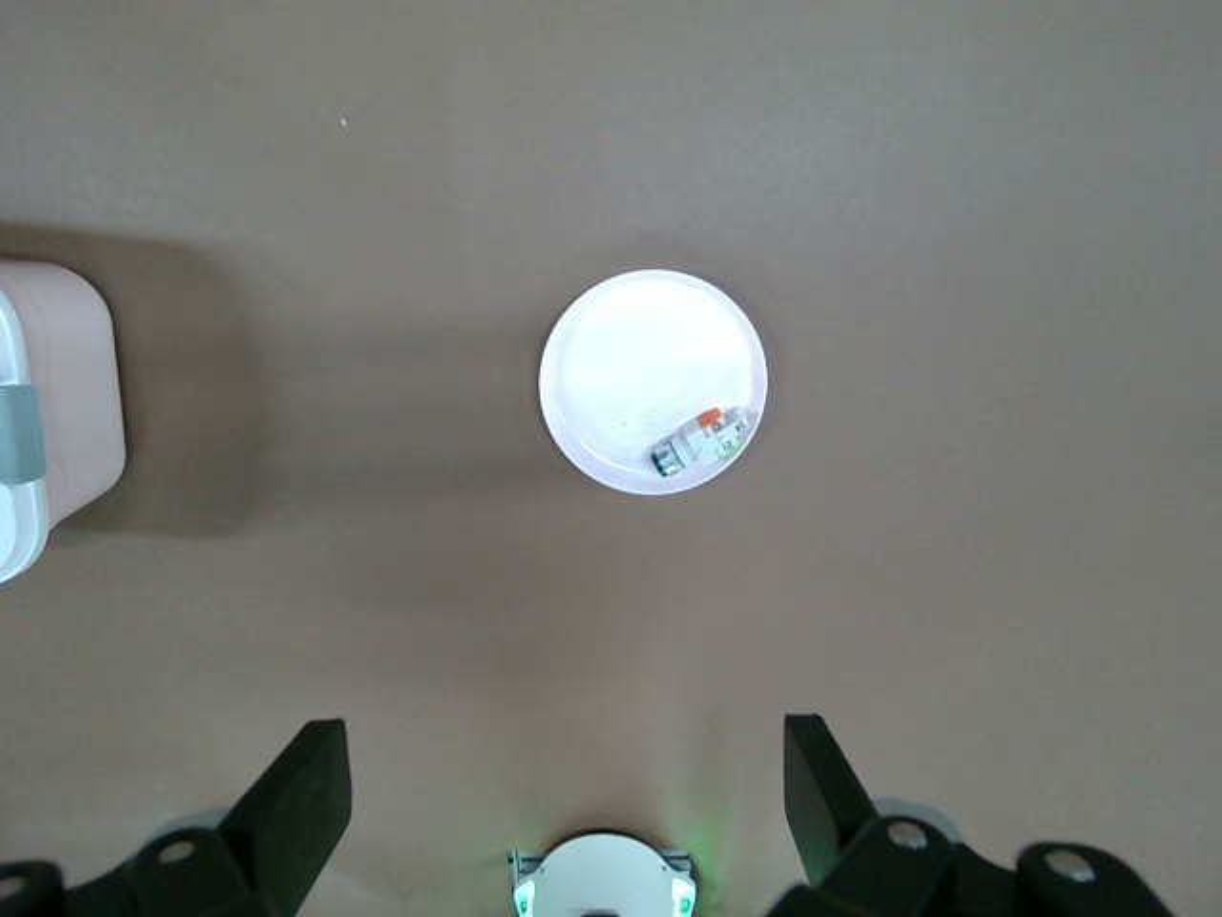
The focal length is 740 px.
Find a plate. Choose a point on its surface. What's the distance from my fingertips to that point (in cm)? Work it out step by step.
Where the fingertips would meet: pixel (566, 730), depth ≈ 16.4 cm
Plate: pixel (652, 352), depth ≈ 60.4 cm
Ahead = object depth − fingertip depth = 60.4 − 16.4 = 44.0 cm
Right of the fingertips ≈ 4.1 cm
Down from the fingertips ≈ -14.9 cm
Straight-line distance = √(ahead² + right² + down²) = √(44.0² + 4.1² + (-14.9)²) = 46.6 cm
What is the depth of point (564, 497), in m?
0.646
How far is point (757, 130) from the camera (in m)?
0.557
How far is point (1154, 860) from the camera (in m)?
0.753
